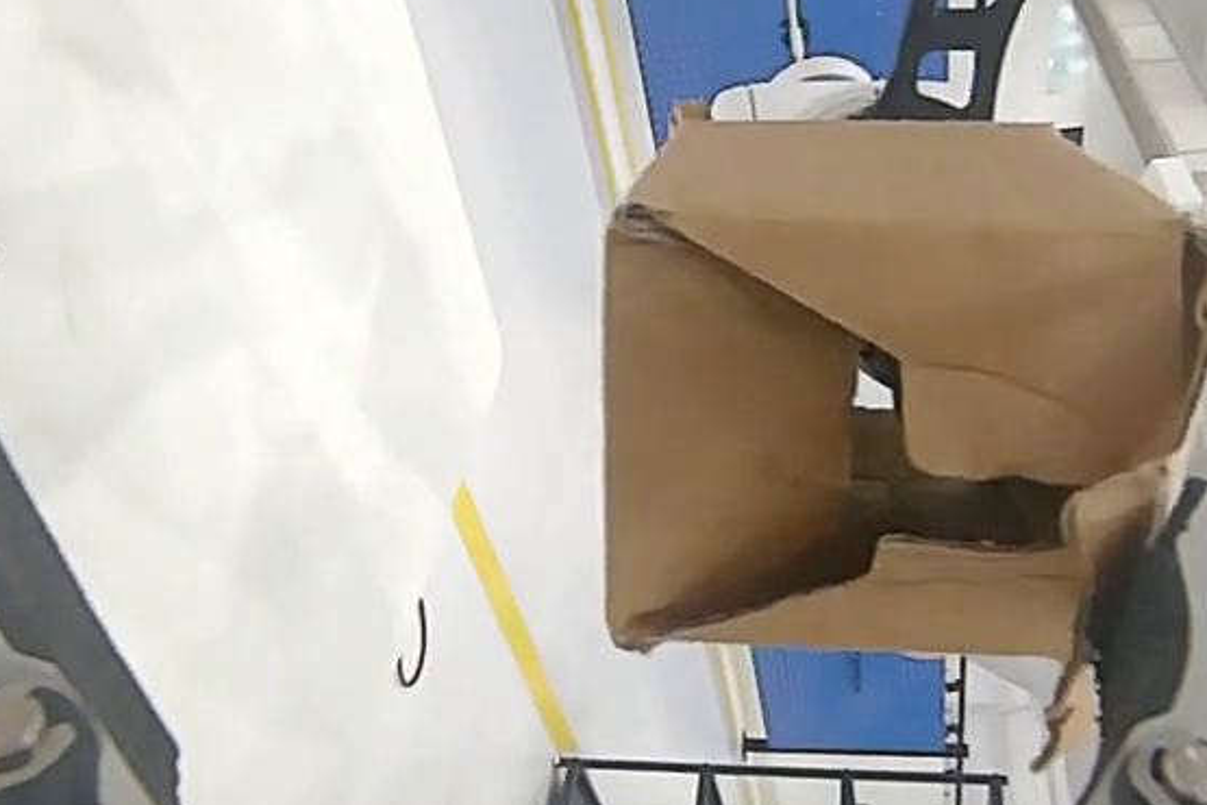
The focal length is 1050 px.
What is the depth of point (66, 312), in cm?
34.3
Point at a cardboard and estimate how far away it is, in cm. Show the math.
Position in the image: (1038, 294)
Edges: (605, 378), (1194, 398)
Span in the image = √((1194 − 605)² + (398 − 378)²) = 589 px
Physical span ≈ 8.1 cm
Distance = focal length × physical span / span in the image = 1050 × 8.1 / 589 = 14.4 cm
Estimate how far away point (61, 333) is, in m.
0.34
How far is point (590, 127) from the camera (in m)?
3.23
